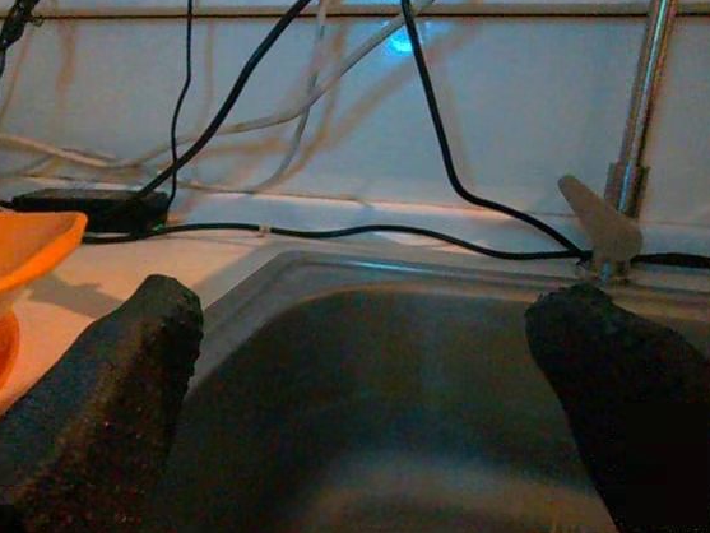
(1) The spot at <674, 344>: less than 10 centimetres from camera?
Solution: yes
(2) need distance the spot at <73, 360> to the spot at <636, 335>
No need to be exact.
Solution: The distance is about 8 centimetres.
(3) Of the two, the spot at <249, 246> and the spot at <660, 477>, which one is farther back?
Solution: The spot at <249, 246> is further away.
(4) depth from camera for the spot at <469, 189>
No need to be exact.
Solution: Looks like 44 centimetres.
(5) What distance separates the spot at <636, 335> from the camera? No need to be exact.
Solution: Roughly 8 centimetres from the viewpoint.
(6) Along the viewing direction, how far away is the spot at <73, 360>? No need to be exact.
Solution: 7 centimetres from the camera.
